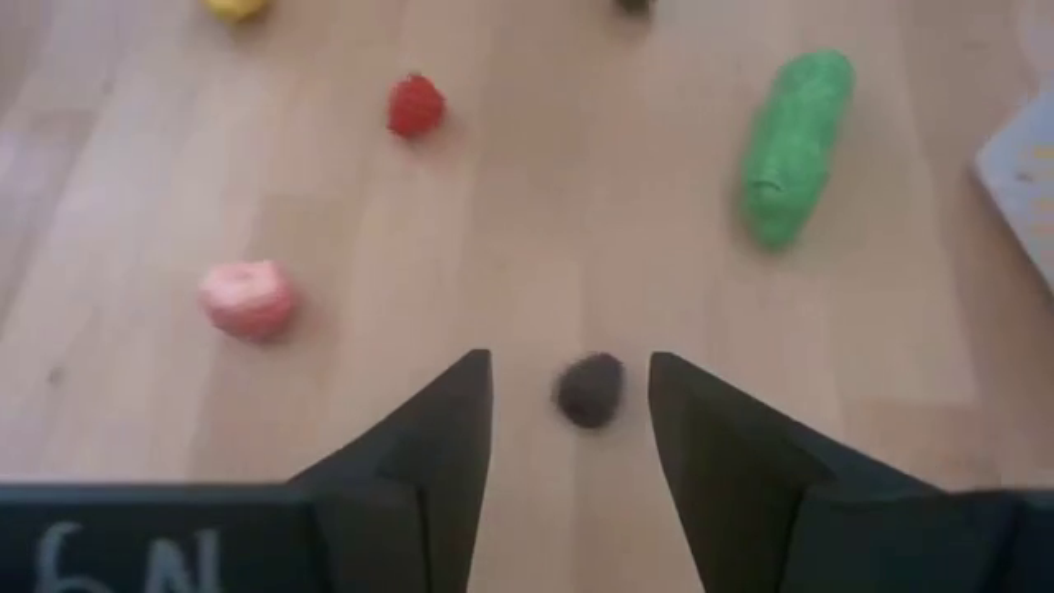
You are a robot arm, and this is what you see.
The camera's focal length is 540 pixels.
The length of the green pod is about 8.2 cm.
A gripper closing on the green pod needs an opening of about 2.8 cm.
